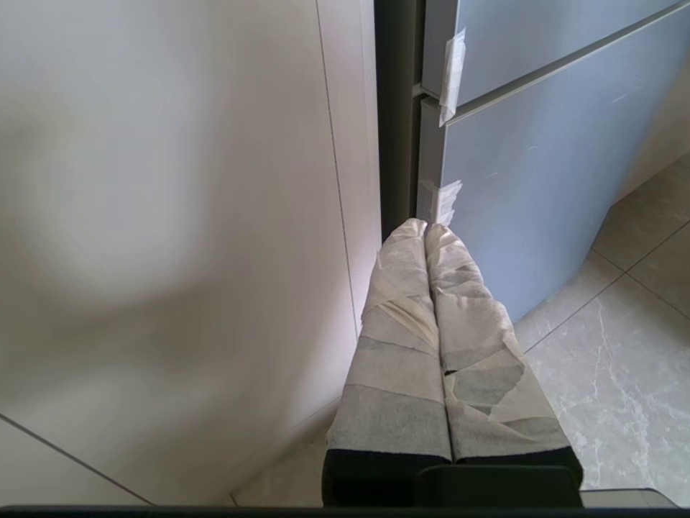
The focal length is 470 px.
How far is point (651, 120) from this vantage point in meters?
0.862

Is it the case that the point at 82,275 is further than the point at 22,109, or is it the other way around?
the point at 82,275

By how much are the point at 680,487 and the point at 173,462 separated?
1051mm

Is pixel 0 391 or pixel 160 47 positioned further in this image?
pixel 0 391

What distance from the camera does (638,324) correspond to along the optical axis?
118.9 cm

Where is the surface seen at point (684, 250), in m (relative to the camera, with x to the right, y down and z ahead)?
(1.017, -0.028, 1.314)

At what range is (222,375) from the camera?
0.748 metres

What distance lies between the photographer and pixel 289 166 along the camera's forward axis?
55.0cm

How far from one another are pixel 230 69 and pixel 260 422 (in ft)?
2.278

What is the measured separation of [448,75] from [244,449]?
807mm

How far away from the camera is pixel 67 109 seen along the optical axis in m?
0.384

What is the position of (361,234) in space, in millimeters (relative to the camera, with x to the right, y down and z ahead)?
(27, -37, 717)

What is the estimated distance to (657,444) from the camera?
1.011m

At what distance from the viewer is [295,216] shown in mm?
610

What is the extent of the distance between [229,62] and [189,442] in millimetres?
648

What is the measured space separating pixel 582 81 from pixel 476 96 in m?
0.209

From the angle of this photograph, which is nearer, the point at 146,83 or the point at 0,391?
the point at 146,83

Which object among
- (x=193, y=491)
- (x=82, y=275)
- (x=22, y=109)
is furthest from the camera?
(x=193, y=491)

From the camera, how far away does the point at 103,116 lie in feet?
1.320

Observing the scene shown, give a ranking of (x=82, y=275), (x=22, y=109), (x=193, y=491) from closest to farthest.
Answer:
(x=22, y=109)
(x=82, y=275)
(x=193, y=491)

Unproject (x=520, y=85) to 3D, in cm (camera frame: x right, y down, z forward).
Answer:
(21.5, -21.3, 55.7)

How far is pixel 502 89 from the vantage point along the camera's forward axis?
0.552 metres

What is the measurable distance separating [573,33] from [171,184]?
498mm
